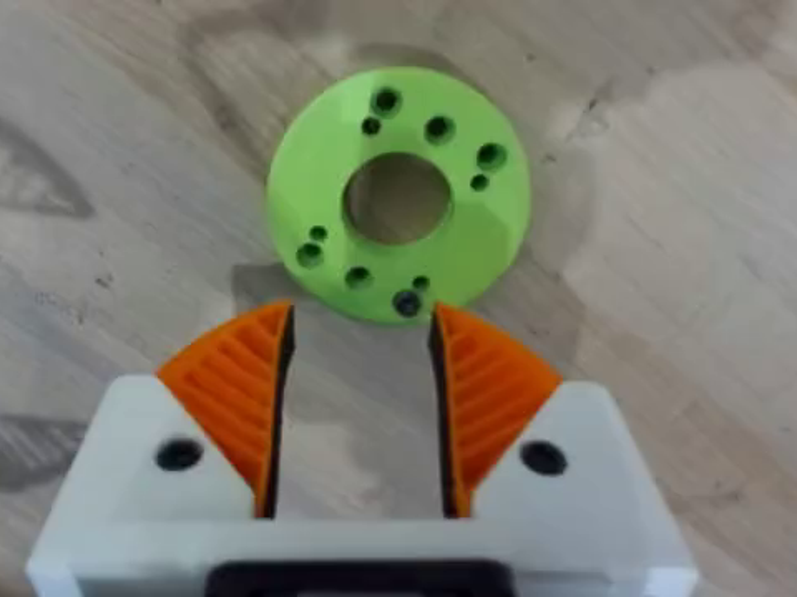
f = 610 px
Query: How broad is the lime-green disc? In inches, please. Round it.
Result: 3 in
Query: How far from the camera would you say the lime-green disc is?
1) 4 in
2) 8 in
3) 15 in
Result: 2
